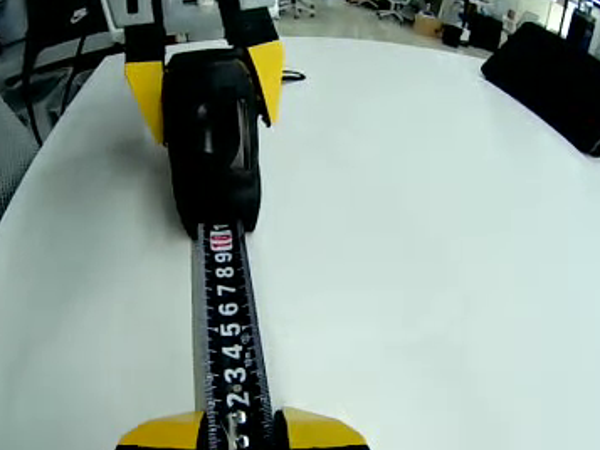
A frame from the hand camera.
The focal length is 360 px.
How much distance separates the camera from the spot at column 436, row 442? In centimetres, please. 11.9 centimetres or so.
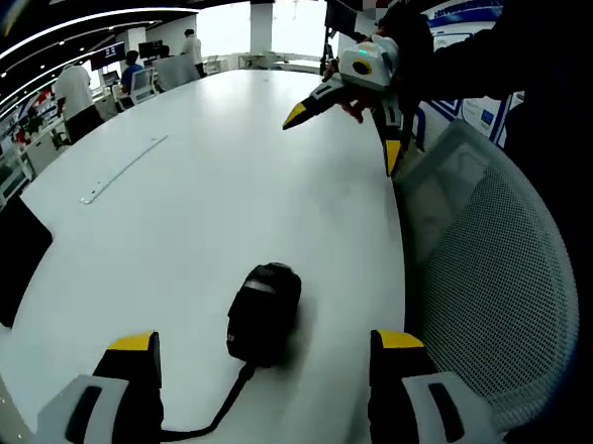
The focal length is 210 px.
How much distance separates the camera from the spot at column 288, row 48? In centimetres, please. 383.8 centimetres or so.
